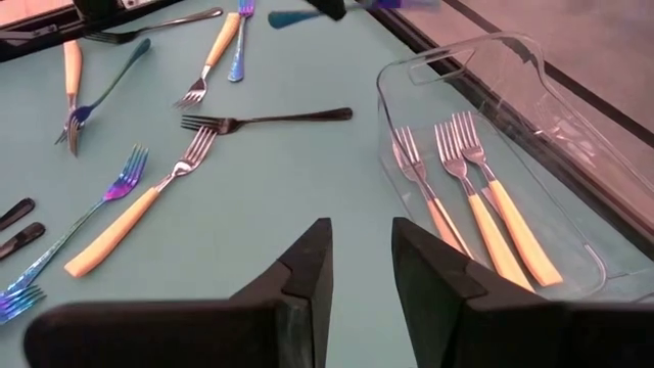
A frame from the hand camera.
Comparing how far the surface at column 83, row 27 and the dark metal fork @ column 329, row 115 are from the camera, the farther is the surface at column 83, row 27.
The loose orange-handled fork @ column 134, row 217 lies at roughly 35 cm from the camera.
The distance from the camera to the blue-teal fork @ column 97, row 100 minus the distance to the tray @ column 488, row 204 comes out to 9 cm.
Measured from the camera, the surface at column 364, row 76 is 46 cm away.
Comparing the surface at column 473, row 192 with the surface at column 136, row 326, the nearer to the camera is the surface at column 136, row 326.
